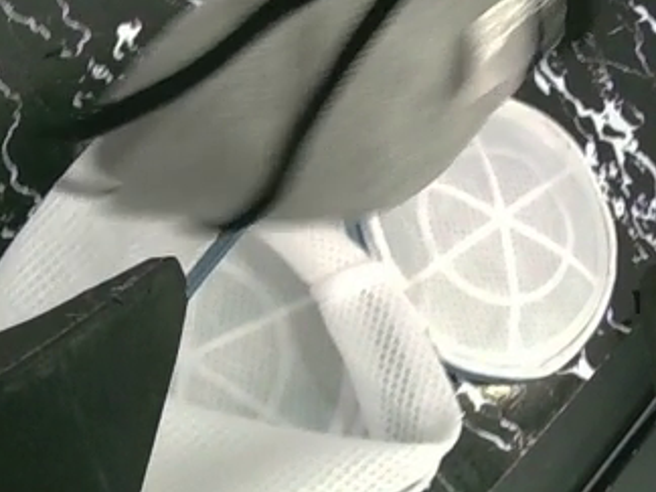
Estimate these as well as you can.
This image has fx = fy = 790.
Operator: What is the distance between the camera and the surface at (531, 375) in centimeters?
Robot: It's 39.4 cm away.
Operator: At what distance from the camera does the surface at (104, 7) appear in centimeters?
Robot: Its depth is about 40.2 cm.
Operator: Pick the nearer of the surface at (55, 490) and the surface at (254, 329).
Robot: The closer one is the surface at (55, 490).
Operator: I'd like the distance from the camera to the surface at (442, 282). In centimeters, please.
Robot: It's roughly 39.0 cm from the lens.
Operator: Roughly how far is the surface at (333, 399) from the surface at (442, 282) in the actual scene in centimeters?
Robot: Roughly 8.0 cm.
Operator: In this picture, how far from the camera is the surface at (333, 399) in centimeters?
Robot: 35.8 cm from the camera.
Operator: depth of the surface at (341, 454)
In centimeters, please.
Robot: It's 30.2 cm away.
